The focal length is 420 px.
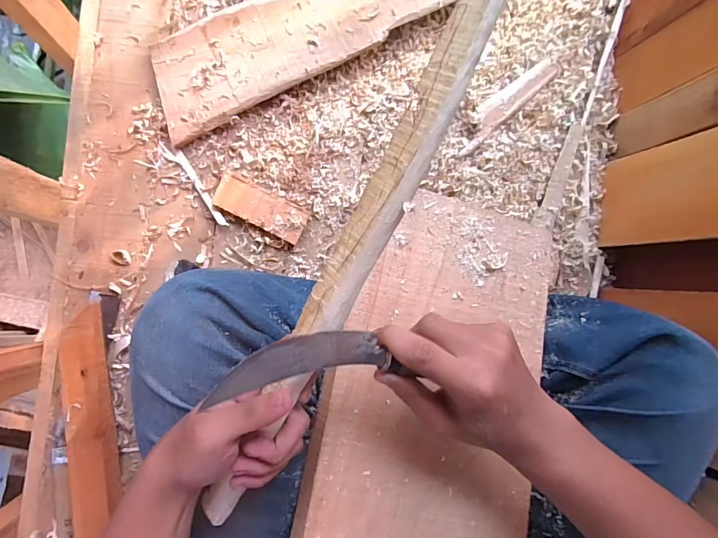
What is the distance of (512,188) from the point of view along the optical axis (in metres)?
0.58

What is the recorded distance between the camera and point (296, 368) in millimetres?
233

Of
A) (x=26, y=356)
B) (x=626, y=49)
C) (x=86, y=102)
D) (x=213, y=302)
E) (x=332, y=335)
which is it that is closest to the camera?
(x=332, y=335)

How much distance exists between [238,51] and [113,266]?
0.31m

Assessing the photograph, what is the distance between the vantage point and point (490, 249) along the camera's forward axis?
1.332ft

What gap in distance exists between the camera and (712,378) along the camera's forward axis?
37.8 centimetres

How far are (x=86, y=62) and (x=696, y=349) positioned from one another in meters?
0.71

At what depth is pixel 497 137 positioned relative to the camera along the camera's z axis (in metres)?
0.57

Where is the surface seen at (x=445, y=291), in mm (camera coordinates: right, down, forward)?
(76, 21, 382)

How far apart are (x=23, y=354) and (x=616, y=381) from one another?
0.61 metres

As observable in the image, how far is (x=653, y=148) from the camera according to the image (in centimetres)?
52.7

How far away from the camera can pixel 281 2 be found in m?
0.51

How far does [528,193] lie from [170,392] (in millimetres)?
497

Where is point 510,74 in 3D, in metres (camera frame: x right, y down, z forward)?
(0.203, -0.262, 0.584)

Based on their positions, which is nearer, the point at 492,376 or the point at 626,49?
the point at 492,376

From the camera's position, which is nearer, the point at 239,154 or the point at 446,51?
the point at 446,51

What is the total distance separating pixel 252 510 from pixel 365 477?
0.10 m

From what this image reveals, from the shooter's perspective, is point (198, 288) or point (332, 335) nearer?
point (332, 335)

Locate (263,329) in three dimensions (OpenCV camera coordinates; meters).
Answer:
(-0.074, 0.047, 0.317)

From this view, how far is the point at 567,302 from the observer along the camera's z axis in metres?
0.45

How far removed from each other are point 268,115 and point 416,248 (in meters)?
0.29

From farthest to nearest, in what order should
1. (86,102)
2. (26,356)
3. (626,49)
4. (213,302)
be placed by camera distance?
(626,49)
(86,102)
(26,356)
(213,302)

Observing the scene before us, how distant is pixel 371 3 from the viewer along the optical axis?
0.53 metres
